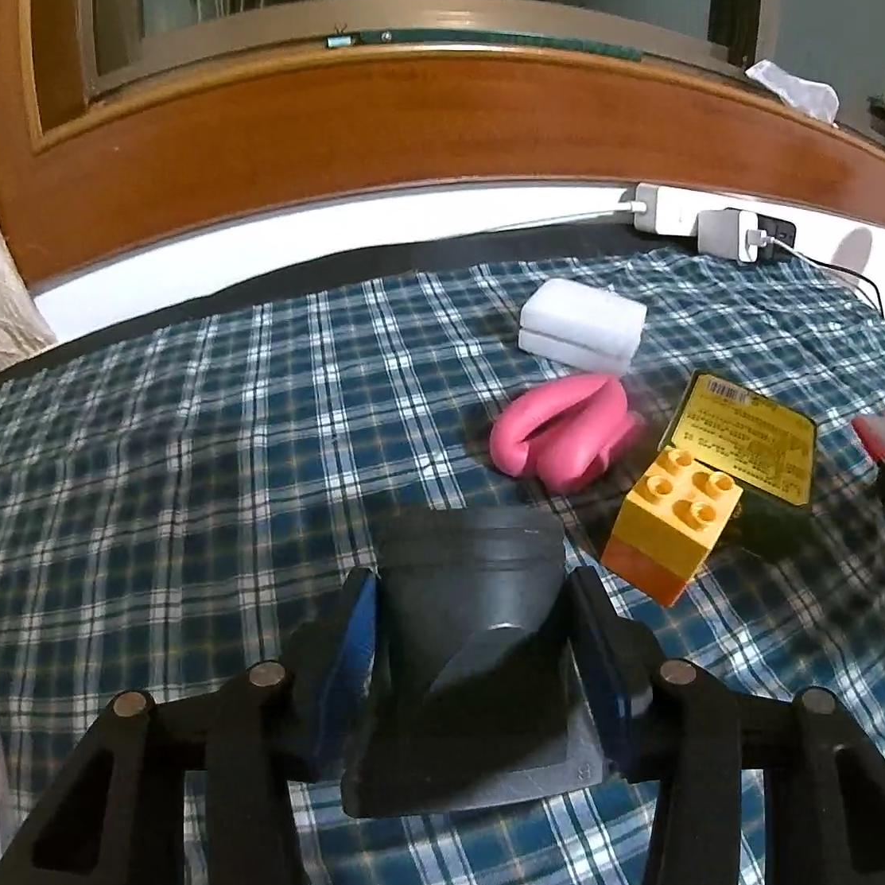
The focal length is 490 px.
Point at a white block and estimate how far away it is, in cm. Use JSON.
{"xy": [583, 326], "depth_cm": 23.7}
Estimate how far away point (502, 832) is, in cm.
10.4
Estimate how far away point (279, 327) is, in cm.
27.9
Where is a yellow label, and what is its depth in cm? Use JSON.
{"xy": [746, 449], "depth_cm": 16.8}
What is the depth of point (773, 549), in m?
0.163
